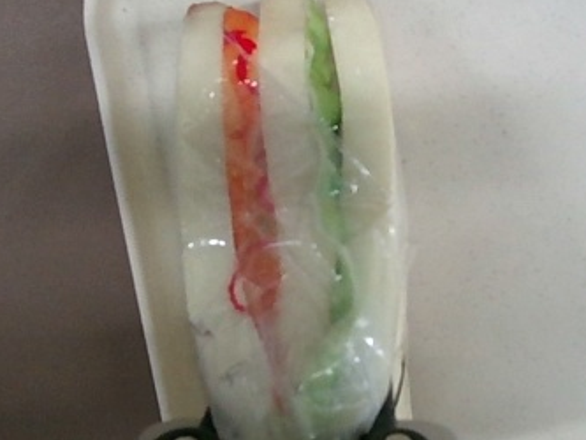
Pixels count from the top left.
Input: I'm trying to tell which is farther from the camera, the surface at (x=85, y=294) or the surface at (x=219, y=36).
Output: the surface at (x=85, y=294)
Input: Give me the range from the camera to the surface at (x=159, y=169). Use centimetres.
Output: 20.9 cm
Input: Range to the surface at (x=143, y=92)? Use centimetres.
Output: 20.2 cm
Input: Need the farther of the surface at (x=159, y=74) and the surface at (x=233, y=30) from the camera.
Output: the surface at (x=159, y=74)
